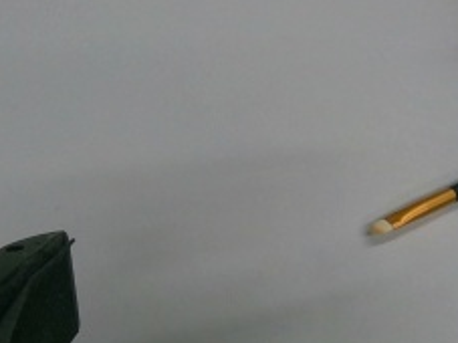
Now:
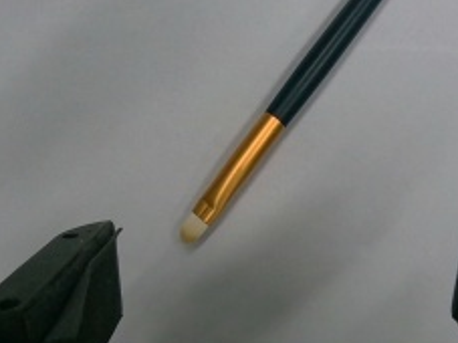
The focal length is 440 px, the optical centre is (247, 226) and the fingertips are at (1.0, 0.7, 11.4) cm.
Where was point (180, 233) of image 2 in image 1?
[368, 228]
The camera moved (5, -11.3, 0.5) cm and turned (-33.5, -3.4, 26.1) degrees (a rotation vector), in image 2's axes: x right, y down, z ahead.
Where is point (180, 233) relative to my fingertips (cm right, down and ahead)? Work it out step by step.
In image 1: (368, 228)
Lens distortion: small
Corrected for the turn = (368, 228) rotated by (33.5, 3.4, -26.1) degrees = (345, -138)
Parallax in y = -138 - 233 = -371 px
Pixels from centre = -138 - 226 = -364 px
Depth = (focal length * move down - pixels from centre * move ahead) / parallax = (440 * (-11.3) - (-364) * 0.5) / (-371) = (-4972 - (-182)) / (-371) = -4790 / (-371) = 12.9 cm
Right of the camera = (x - centre x) * depth / focal length = (180 - 247) * 12.9 / 440 = -2.0 cm
Down from the camera = (y - centre y) * depth / focal length = (233 - 226) * 12.9 / 440 = 0.2 cm
Offset = (right, down, depth) - fingertips = (-2.0, 0.2, 12.9) - (1.0, 0.7, 11.4) = (-3.0, -0.5, 1.5) cm
Between the fingers? no
